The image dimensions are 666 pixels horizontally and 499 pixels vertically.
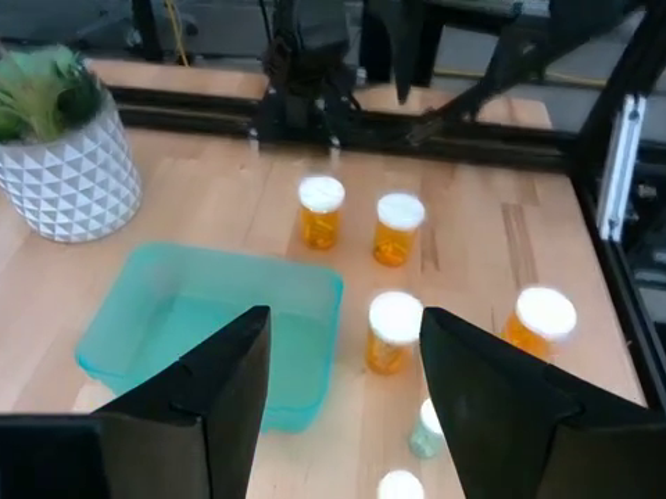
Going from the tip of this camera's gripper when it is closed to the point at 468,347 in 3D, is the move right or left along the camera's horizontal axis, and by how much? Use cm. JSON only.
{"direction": "right", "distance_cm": 2.2}

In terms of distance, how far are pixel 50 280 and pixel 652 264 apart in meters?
0.777

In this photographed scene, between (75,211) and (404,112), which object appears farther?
(404,112)

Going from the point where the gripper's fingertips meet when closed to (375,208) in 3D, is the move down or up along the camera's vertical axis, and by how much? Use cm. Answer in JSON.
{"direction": "up", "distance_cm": 6.8}

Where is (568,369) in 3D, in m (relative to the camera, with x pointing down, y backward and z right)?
(0.107, -0.410, 0.209)

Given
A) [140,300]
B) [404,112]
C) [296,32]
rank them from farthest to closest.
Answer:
1. [404,112]
2. [296,32]
3. [140,300]

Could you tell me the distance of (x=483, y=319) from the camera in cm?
43.9

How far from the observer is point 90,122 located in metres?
0.402

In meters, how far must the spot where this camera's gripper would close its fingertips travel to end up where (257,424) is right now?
0.030

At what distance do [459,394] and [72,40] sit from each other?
325.0 cm

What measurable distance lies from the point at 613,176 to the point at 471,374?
0.531 metres

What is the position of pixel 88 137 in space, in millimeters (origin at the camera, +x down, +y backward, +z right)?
(-104, -402, -227)

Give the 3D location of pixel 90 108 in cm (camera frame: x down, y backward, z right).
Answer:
(-13.2, -40.6, -22.7)

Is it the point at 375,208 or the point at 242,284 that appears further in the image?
the point at 375,208

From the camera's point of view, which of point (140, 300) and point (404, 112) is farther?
point (404, 112)

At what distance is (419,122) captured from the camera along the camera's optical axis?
574 millimetres

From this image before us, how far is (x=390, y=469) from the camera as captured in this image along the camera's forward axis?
34.2cm

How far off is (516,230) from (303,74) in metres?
0.305

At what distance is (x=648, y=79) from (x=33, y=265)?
2.227ft

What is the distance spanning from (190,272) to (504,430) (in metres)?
0.372

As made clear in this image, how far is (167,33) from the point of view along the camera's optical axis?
2.323 m

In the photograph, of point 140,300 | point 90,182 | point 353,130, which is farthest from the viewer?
point 353,130

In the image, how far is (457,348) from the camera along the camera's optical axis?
3.39 inches

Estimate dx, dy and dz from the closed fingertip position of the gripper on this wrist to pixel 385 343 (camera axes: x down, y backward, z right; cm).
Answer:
(5.2, -24.2, 3.7)

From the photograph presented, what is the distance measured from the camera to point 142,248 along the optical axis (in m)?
0.384

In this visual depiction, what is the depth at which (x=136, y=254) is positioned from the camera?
0.380m

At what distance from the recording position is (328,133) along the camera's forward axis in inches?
23.14
